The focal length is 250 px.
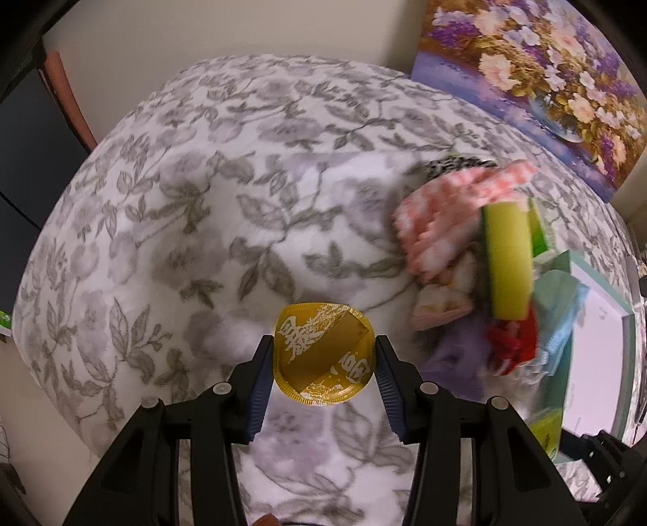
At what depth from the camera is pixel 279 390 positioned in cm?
15.5

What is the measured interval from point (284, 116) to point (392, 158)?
0.147 metres

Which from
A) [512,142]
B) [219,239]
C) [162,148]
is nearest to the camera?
[219,239]

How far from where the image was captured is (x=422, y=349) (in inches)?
6.60

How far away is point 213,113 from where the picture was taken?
10.42 inches

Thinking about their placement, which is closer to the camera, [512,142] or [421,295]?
[421,295]

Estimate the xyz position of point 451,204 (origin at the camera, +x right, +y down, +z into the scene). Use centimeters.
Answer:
(9.9, -5.6, 16.6)

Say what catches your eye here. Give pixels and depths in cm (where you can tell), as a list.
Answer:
- flower painting (538, 77)
- pink knitted cloth (453, 215): 16.4 cm
- floral cloth (181, 227): 19.6 cm
- round gold foil packet (322, 353): 10.6 cm

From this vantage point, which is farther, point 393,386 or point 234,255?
point 234,255

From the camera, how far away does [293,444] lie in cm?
14.1

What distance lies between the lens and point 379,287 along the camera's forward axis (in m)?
0.184

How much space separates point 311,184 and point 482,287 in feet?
0.547

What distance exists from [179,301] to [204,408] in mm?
135

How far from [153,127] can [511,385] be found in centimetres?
54.5

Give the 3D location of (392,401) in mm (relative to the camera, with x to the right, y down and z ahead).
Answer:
(26, 46, 81)

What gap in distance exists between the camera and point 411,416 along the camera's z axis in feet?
0.214

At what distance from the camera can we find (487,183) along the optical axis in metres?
0.163

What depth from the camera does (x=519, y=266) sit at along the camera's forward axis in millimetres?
115
